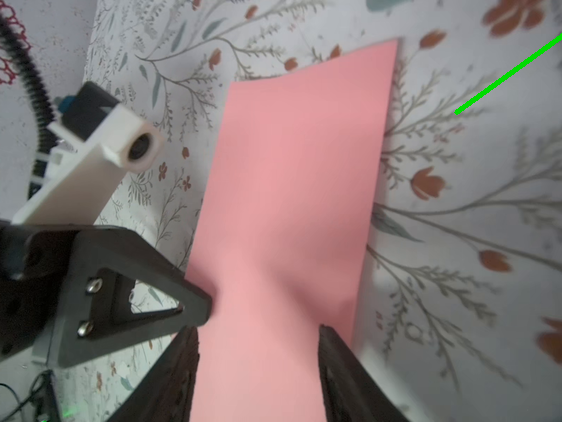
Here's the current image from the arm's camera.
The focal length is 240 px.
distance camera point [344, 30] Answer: 122 mm.
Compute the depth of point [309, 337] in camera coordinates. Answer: 112 mm.
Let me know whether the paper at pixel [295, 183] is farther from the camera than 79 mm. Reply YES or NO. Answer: YES.
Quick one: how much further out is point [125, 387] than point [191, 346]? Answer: 137 mm.
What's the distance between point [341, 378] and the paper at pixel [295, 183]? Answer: 83 mm.
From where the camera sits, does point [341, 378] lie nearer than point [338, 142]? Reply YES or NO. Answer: YES.
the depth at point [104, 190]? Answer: 138 mm.
